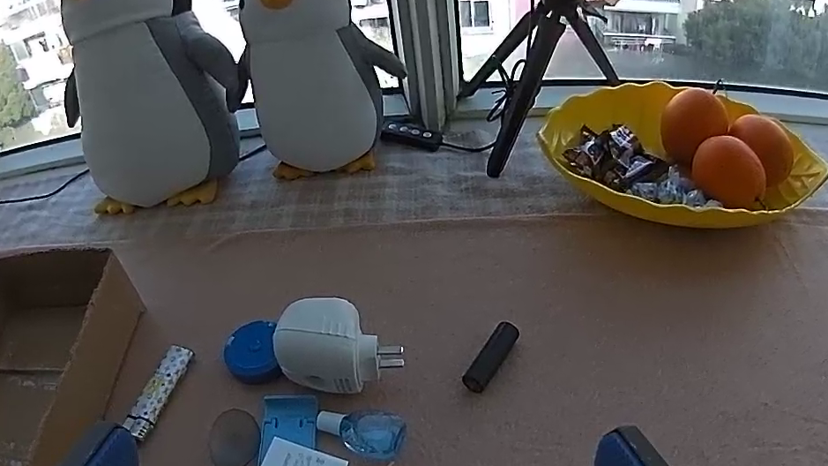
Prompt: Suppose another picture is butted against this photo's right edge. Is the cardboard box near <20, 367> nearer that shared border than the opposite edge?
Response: no

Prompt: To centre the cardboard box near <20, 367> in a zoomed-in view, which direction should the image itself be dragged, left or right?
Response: right

